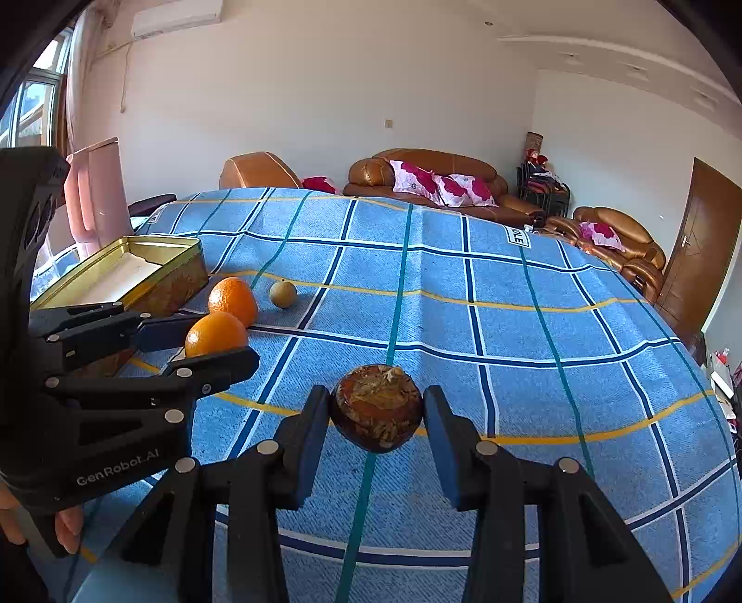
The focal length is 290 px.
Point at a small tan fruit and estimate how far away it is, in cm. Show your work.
Pixel: (282, 294)
Edge pixels: (273, 304), (293, 284)
Apparent span = sqrt((293 - 273)^2 + (304 - 284)^2) = 28 px
Physical span ≈ 2.6 cm
Depth = focal length * physical span / apparent span = 290 * 2.6 / 28 = 26.9 cm
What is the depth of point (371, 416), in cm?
10.5
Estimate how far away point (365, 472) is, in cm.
14.2
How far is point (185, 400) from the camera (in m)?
0.088
